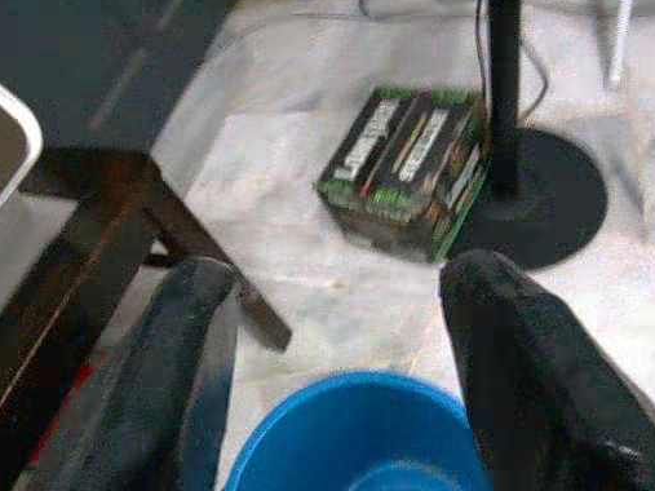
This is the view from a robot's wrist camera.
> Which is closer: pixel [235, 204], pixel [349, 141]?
pixel [349, 141]
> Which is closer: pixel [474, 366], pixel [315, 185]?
pixel [474, 366]
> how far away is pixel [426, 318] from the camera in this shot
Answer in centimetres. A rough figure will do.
77
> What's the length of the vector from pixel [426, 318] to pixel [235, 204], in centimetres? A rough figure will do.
43
